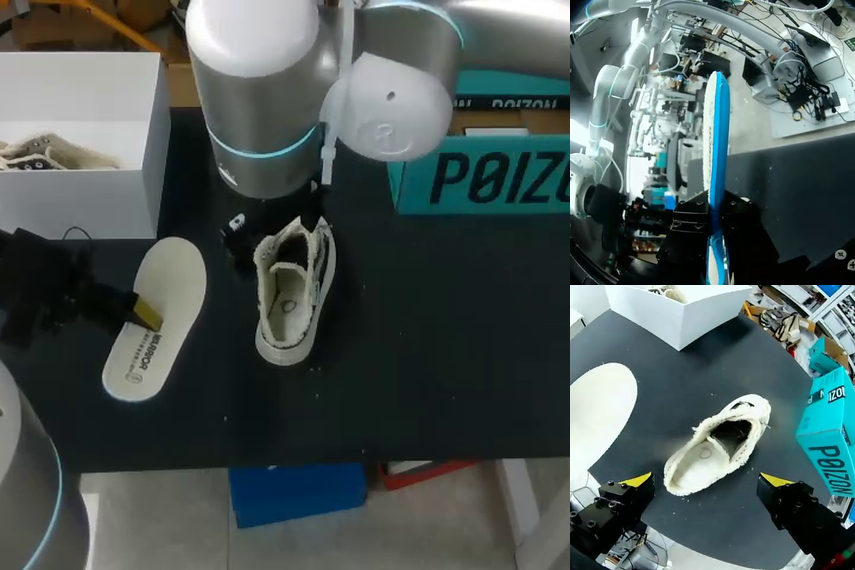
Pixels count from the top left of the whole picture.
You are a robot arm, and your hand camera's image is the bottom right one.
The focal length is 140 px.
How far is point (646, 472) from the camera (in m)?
0.251
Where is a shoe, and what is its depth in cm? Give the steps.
Position in the image: (717, 445)
Endpoints: (701, 421), (734, 471)
Span in the image = √((734 - 701)² + (471 - 421)²) = 60 px
Physical span ≈ 8.5 cm
Distance from the camera = focal length × physical span / span in the image = 140 × 8.5 / 60 = 19.8 cm
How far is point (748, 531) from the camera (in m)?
0.276
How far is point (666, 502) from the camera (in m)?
0.250
